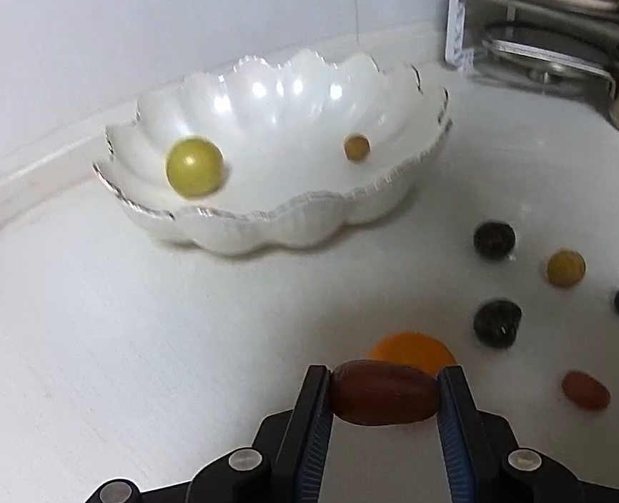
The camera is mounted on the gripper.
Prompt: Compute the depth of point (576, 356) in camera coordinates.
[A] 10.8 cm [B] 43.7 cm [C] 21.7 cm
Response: C

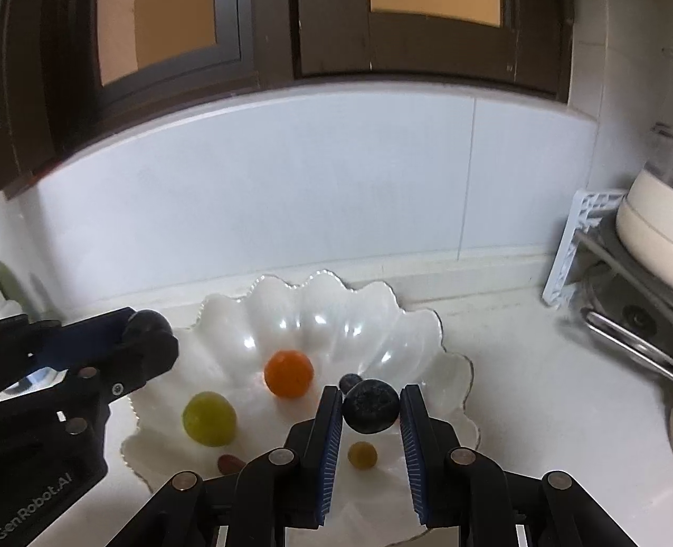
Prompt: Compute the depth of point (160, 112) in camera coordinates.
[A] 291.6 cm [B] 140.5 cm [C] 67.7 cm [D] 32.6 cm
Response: D

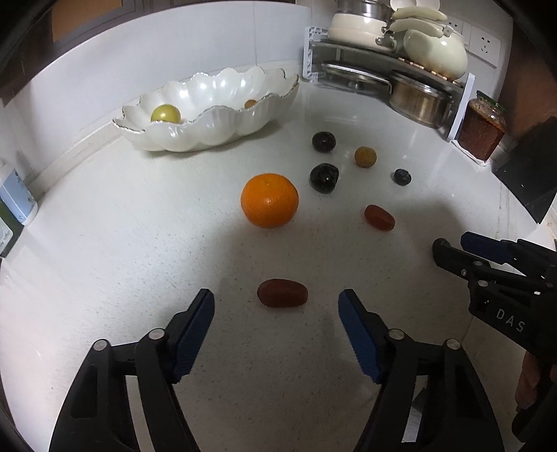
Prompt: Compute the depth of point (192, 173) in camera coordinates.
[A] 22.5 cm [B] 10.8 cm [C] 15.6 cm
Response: A

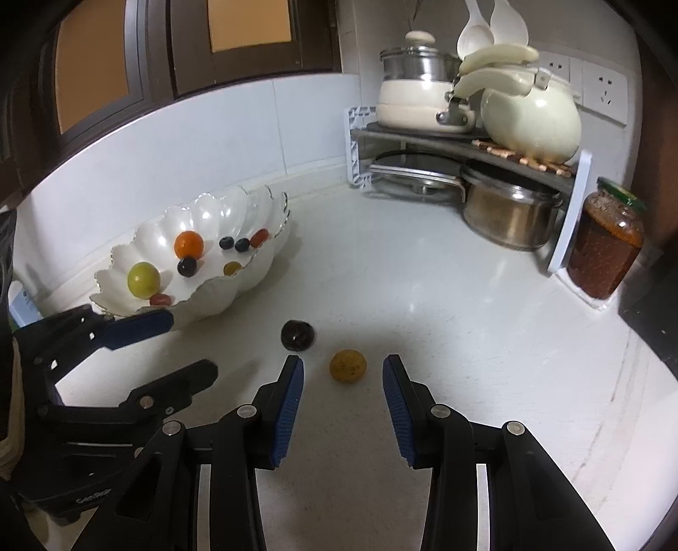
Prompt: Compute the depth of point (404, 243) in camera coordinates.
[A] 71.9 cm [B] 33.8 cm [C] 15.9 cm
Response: B

